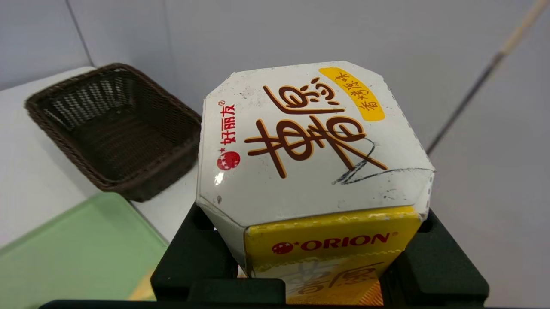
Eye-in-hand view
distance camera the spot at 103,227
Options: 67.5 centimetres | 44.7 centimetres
44.7 centimetres
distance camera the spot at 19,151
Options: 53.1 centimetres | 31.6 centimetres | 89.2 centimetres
53.1 centimetres
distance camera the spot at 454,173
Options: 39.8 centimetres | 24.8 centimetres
24.8 centimetres
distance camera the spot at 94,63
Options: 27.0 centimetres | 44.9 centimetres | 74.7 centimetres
74.7 centimetres
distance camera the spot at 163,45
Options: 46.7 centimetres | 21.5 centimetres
46.7 centimetres
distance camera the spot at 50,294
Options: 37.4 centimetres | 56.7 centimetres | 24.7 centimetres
37.4 centimetres
